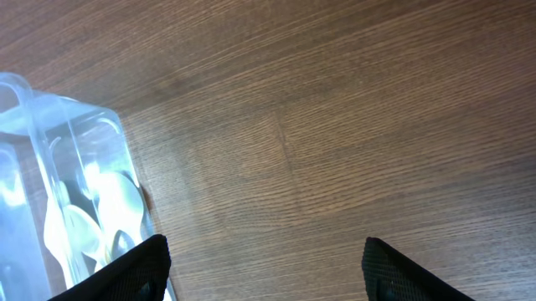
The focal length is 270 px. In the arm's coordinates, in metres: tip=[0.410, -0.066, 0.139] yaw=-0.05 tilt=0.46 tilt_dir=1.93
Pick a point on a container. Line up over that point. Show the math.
Container: at (69, 182)
Where the gripper would land: (299, 188)
Error right in the image ≈ -0.249 m
Error up in the image ≈ -0.004 m
Image right, in the arm's axes = (cos(yaw), sin(yaw)) = (cos(-0.05), sin(-0.05)) = (0.999, -0.050)
Image up, in the arm's axes = (-sin(yaw), cos(yaw)) = (0.050, 0.999)
Move = error right * image right + error up * image up = -0.249 * (0.999, -0.050) + (-0.004) * (0.050, 0.999) = (-0.249, 0.008) m
New position = tip + move = (0.410, -0.066) + (-0.249, 0.008) = (0.161, -0.058) m
Length of the move = sqrt((-0.249)^2 + 0.008^2) = 0.249 m
Already lined up (within 0.02 m)? 0.249 >= 0.02, so no
